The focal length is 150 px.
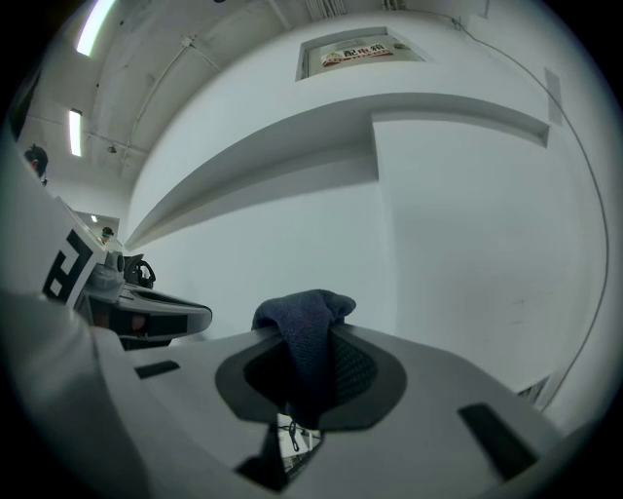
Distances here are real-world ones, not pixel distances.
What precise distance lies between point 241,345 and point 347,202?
0.41 metres

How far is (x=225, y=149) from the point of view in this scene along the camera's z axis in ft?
1.28

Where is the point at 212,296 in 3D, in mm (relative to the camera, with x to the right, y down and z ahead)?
(-483, 227, 600)

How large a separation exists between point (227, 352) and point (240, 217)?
586 millimetres

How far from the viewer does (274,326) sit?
0.10 m

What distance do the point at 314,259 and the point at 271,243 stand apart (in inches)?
6.65

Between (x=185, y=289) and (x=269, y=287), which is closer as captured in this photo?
(x=269, y=287)

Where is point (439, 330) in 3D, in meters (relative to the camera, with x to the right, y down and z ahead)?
(0.254, 0.166, 0.222)

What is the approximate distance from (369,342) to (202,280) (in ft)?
2.71

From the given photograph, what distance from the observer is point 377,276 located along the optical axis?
1.212 ft

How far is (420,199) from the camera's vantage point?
250 millimetres

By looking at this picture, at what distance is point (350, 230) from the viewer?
0.40m

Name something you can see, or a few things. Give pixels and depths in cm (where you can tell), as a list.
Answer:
- dark blue cloth (304, 317): 8.7 cm
- framed sign (355, 54)

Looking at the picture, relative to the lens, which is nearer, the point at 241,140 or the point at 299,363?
the point at 299,363

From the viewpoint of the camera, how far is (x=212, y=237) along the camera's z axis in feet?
2.02

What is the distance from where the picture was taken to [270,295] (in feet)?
1.58

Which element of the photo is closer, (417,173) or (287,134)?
(417,173)

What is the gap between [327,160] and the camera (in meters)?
0.44
